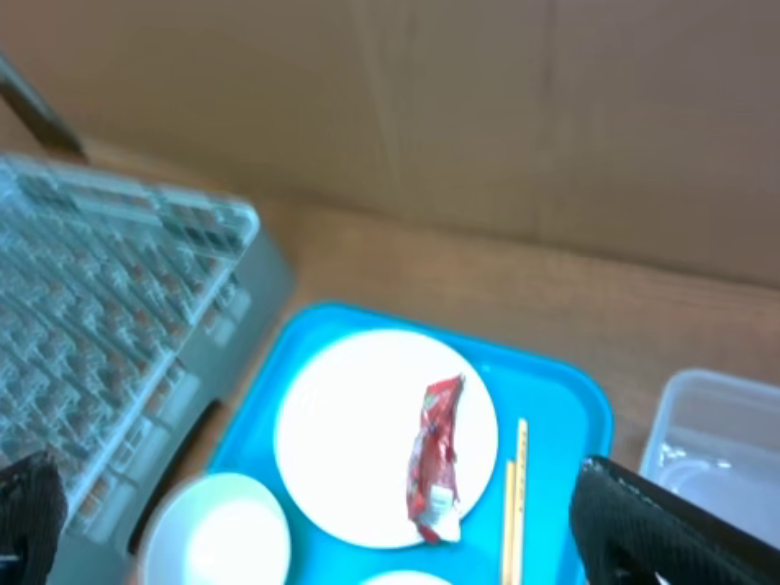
up/down move to align with the red wrapper at [435, 513] (tool frame) (millimeters) = 251 down
the red wrapper at [435, 513] axial distance ahead of gripper (millimeters) = 223
the chopstick at [518, 467] lateral displacement relative to the gripper (millimeters) = 156 right
left/right shift for the red wrapper at [435, 513] (millimeters) = 89 right
